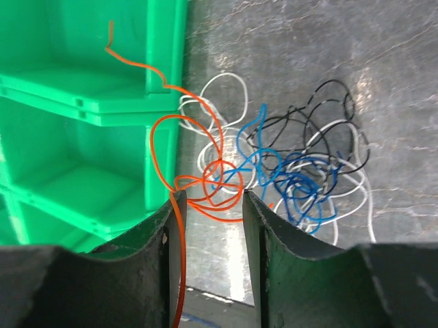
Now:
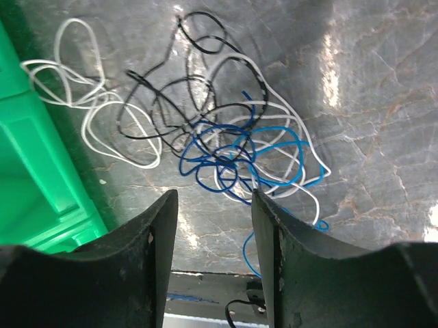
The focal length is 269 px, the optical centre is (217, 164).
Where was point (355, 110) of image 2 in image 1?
[425, 193]
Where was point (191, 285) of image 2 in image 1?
[216, 311]
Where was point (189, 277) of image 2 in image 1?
[218, 302]
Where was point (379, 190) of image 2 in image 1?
hidden
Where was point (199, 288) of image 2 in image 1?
[222, 316]
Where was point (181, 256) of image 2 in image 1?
[220, 279]
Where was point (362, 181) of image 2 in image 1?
hidden
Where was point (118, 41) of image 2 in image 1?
[257, 96]
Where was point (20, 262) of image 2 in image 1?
on the gripper
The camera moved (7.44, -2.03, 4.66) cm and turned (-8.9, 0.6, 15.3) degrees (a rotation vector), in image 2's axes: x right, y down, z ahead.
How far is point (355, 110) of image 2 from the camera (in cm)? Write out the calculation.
Same point in image 1: (425, 193)
Lens distortion: small
With the camera's turn undone = (425, 193) rotated by (8.9, -0.6, -15.3) degrees = (418, 96)
Parallax in x = 418 - 355 = 63 px
Pixels from centre = 418 - 217 = 201 px
Depth = (focal length * move right - pixels from centre * move ahead) / parallax = (269 * 7.44 - 201 * 4.66) / 63 = (2001.36 - 936.66) / 63 = 1064.7 / 63 = 16.9 cm
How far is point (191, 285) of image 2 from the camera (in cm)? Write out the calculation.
Same point in image 1: (216, 311)
Lens distortion: small
With the camera's turn undone = (216, 311) rotated by (8.9, -0.6, -15.3) degrees = (244, 257)
Parallax in x = 244 - 191 = 53 px
Pixels from centre = 244 - 217 = 27 px
Depth = (focal length * move right - pixels from centre * move ahead) / parallax = (269 * 7.44 - 27 * 4.66) / 53 = (2001.36 - 125.82) / 53 = 1875.54 / 53 = 35.4 cm
